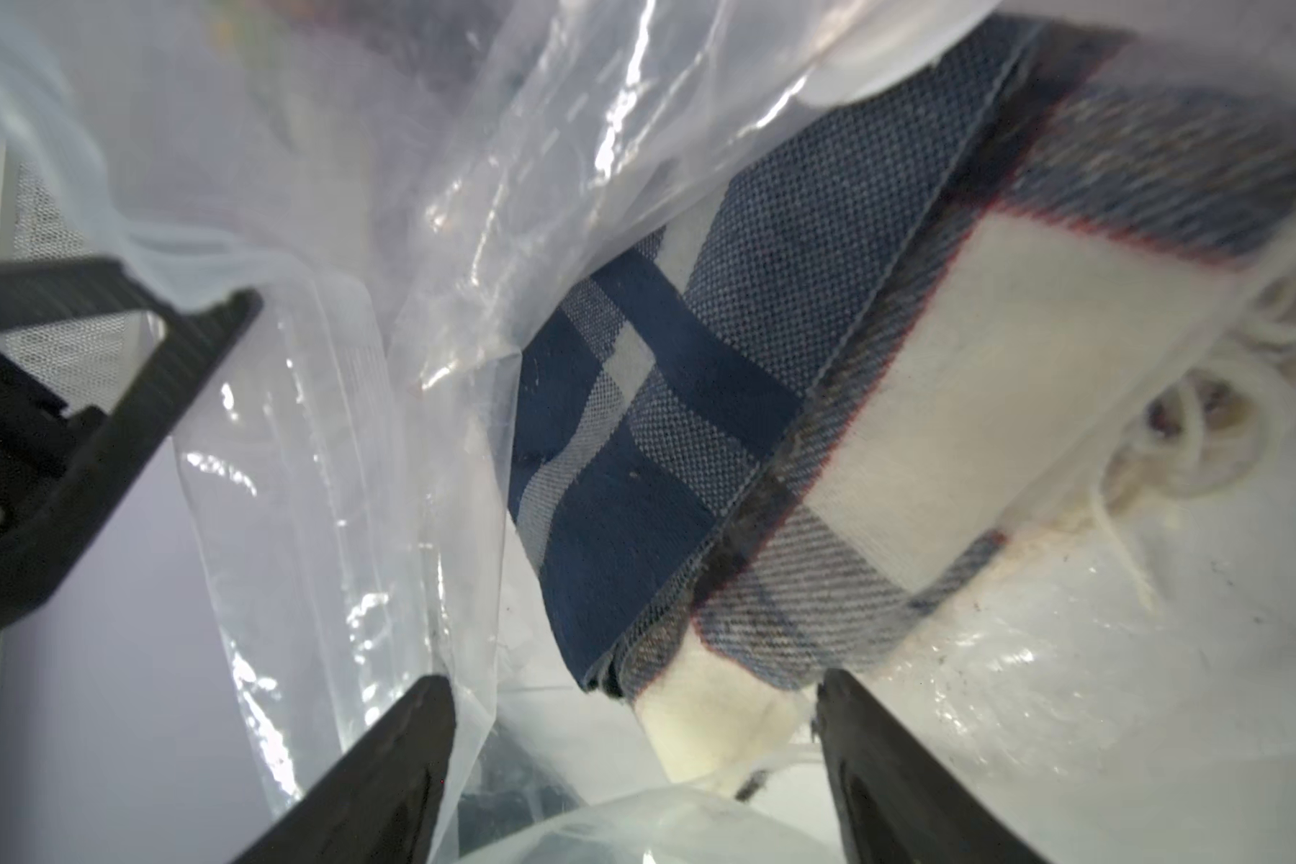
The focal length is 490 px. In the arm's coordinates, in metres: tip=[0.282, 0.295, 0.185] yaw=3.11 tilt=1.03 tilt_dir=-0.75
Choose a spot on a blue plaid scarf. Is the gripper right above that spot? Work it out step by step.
Blue plaid scarf: at (694, 448)
Where the gripper would land: (812, 643)
Gap right in the image ≈ -0.032 m
Gap up in the image ≈ 0.052 m
Image right, in the arm's axes = (cos(yaw), sin(yaw)) = (cos(3.11), sin(3.11)) = (-1.000, 0.032)
Image up, in the arm's axes = (-sin(yaw), cos(yaw)) = (-0.032, -1.000)
Move = gap right × image right + gap up × image up = -0.032 × (-1.000, 0.032) + 0.052 × (-0.032, -1.000) = (0.030, -0.053) m
Target = tip + move = (0.282, 0.295) + (0.030, -0.053) = (0.312, 0.242) m
Length of the move = √(0.030² + (-0.053)²) = 0.061 m
Lined up (within 0.02 m)? 0.061 ≥ 0.02, so no
